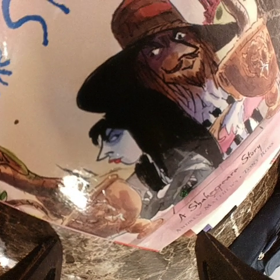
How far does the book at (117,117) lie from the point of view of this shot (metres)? 0.069 metres from the camera.
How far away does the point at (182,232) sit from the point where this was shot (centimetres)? 12.7 centimetres, roughly.
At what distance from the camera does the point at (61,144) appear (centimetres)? It's 6.7 centimetres away.
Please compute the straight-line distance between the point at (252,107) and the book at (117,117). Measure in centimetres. That's roughly 7.0 centimetres.
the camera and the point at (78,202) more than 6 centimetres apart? Yes.
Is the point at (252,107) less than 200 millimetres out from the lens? Yes.
